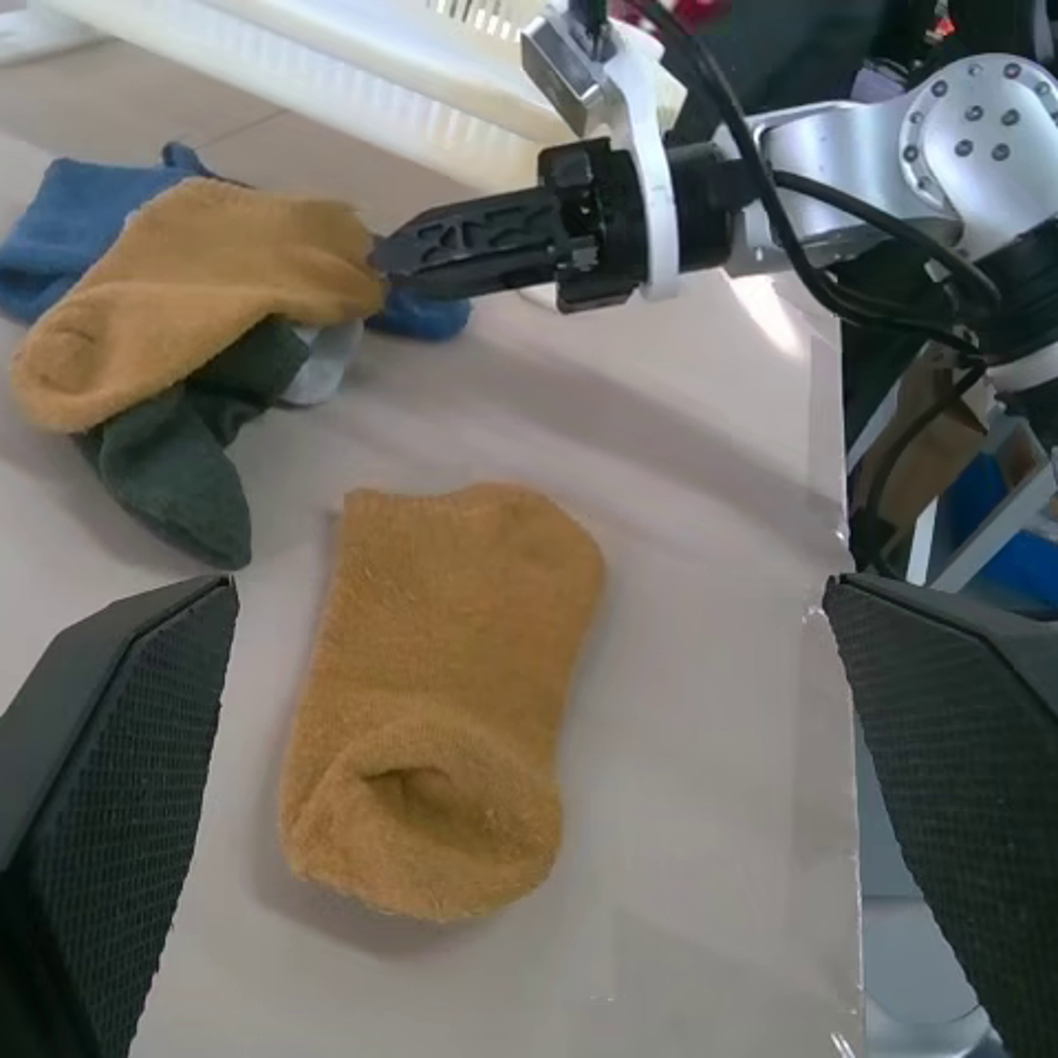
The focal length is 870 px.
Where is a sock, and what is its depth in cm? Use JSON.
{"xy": [422, 810], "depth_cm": 21.3}
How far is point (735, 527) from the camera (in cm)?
36.8
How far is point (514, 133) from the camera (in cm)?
37.0
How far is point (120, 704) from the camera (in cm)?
7.1
